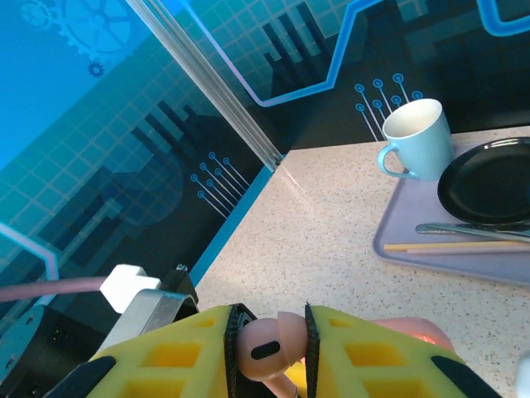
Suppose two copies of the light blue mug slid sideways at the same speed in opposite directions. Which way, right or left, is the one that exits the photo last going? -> left
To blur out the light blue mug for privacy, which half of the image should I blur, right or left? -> right
